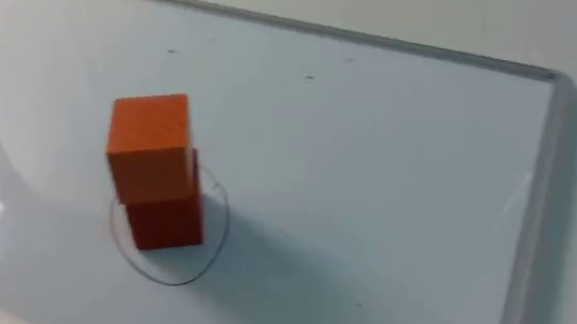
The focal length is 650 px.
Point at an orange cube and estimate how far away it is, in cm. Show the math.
Position in the image: (150, 141)
Opposite edges: (144, 97), (154, 202)
Span in the image = √((154 − 144)² + (202 − 97)²) = 105 px
Actual span ≈ 6.8 cm
Distance from the camera = focal length × actual span / span in the image = 650 × 6.8 / 105 = 42.1 cm
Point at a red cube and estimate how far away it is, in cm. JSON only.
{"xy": [165, 222], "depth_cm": 44.7}
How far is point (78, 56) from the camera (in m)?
0.63
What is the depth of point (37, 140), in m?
0.56
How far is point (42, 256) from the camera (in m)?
0.47
